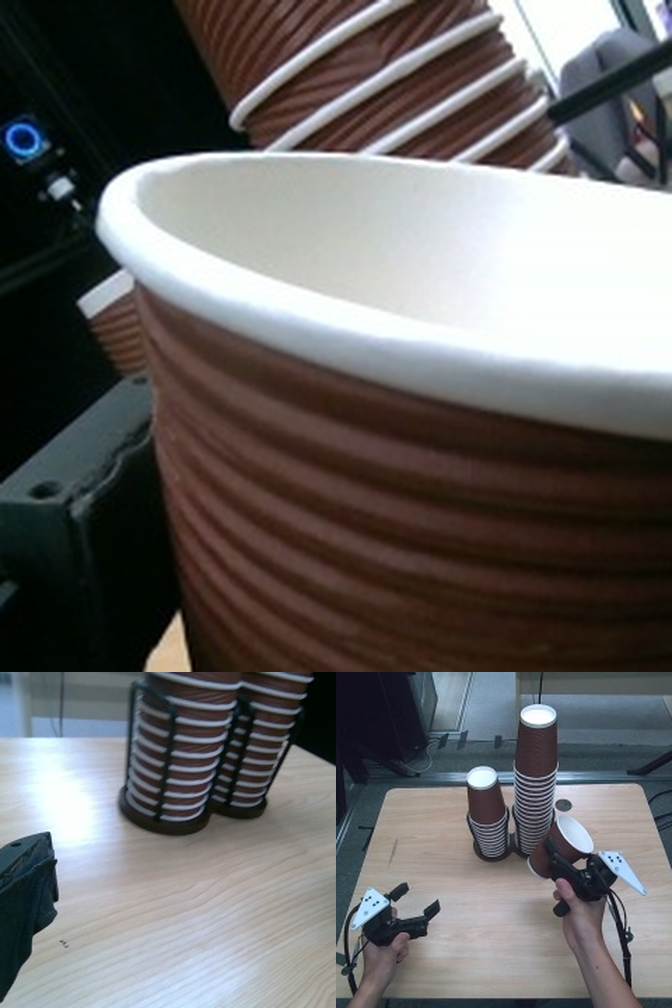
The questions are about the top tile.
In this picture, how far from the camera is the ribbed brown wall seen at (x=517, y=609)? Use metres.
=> 0.046 m
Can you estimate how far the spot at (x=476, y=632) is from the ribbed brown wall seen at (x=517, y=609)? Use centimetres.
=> 0.4 cm
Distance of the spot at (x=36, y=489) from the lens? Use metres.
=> 0.070 m
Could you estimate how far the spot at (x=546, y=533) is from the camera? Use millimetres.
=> 43 mm
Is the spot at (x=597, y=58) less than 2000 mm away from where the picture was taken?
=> no
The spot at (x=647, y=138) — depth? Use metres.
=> 3.231 m
